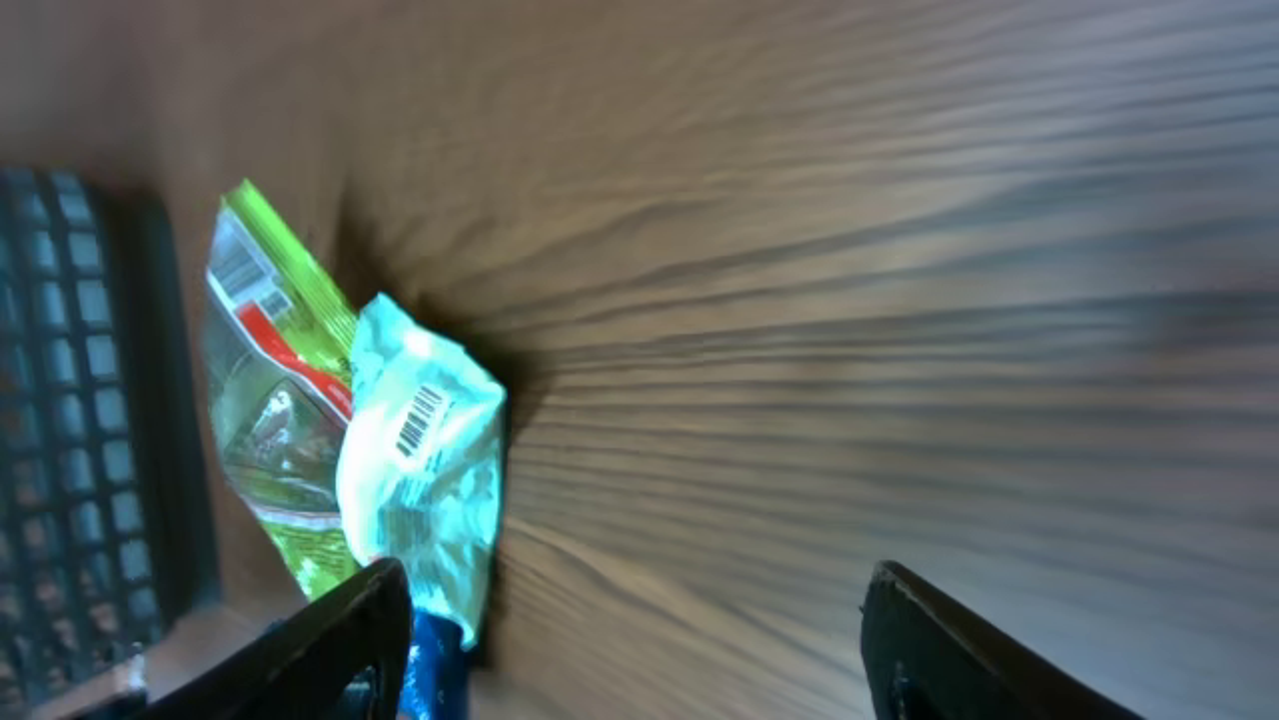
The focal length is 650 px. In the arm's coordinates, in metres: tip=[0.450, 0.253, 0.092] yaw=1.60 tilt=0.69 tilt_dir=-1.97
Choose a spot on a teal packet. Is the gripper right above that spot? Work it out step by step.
Teal packet: pixel (418, 461)
Spot straight below the gripper: (853, 445)
Error right in the picture ≈ -0.144 m
Error up in the picture ≈ -0.025 m
Picture right, in the arm's axes = (cos(yaw), sin(yaw)) = (cos(1.60), sin(1.60)) = (-0.029, 1.000)
Picture up, in the arm's axes = (-sin(yaw), cos(yaw)) = (-1.000, -0.029)
Move = error right × picture right + error up × picture up = -0.144 × (-0.029, 1.000) + (-0.025) × (-1.000, -0.029) = (0.029, -0.143) m
Goal = tip + move = (0.450, 0.253) + (0.029, -0.143) = (0.479, 0.110) m
Distance to move = √(0.029² + (-0.143)²) = 0.146 m
Lined up (within 0.02 m)? 0.146 ≥ 0.02, so no
